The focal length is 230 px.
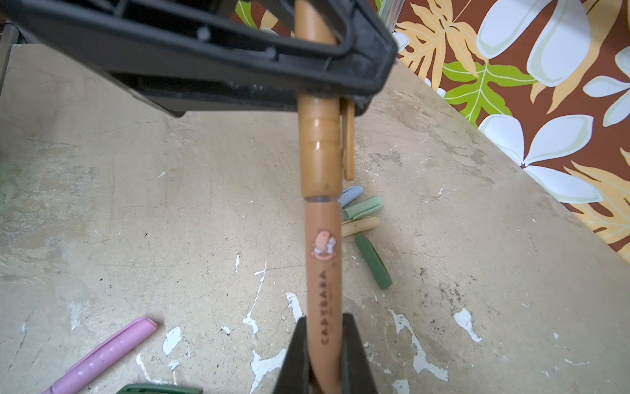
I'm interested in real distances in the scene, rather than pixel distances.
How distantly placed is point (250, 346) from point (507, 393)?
0.766 feet

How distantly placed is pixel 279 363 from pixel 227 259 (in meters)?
0.10

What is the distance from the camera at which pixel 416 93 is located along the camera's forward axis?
1.676 feet

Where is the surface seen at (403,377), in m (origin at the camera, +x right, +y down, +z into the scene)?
(0.077, 0.146, 0.201)

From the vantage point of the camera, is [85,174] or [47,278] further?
[85,174]

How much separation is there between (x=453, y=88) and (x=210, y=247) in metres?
0.60

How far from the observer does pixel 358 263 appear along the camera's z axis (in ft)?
0.83

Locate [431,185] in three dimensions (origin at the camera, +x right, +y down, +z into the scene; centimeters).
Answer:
(17.4, -1.6, 34.8)

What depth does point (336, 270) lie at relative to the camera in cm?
7.0

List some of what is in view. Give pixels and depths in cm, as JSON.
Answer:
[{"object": "pale green cap", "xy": [364, 207], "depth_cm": 28.5}, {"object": "dark green cap", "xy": [373, 259], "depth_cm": 24.7}, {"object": "brown cap", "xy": [319, 153], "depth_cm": 6.7}]

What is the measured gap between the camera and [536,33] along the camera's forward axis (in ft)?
1.31

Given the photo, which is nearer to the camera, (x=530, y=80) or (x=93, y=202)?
(x=93, y=202)

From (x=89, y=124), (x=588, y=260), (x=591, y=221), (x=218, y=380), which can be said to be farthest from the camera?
(x=591, y=221)

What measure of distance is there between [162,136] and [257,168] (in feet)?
0.41

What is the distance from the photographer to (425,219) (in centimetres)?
30.7

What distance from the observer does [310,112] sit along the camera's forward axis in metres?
0.07

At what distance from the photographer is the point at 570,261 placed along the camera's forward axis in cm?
31.9

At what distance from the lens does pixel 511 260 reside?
0.30m
